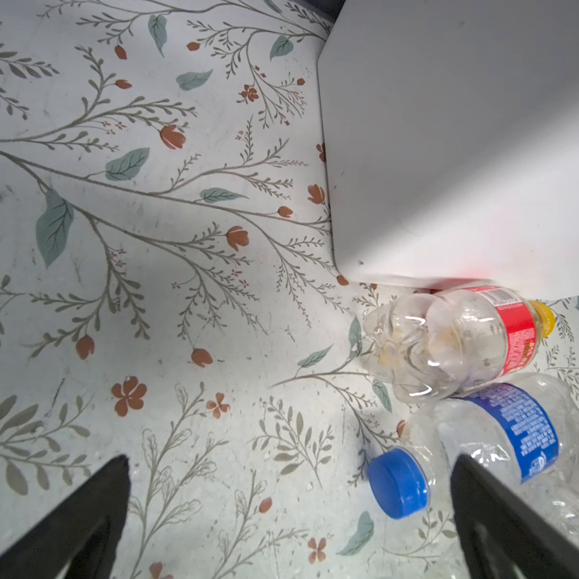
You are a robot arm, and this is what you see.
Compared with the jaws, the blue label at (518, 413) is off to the right.
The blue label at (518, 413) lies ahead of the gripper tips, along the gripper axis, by 0.083 m.
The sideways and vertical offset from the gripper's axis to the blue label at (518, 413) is 0.142 m right and 0.064 m down.
